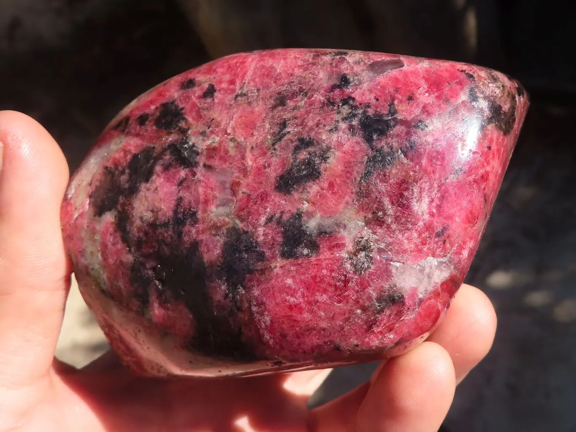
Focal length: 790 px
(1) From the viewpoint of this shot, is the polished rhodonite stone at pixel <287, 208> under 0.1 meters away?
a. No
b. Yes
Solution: a.
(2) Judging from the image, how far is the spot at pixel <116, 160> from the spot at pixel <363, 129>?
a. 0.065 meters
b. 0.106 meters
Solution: a.
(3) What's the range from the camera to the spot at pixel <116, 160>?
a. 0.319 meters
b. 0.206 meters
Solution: b.
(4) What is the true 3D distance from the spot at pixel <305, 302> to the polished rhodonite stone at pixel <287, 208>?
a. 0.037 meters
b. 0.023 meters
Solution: b.
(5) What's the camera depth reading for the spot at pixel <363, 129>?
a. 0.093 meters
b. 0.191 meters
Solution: b.
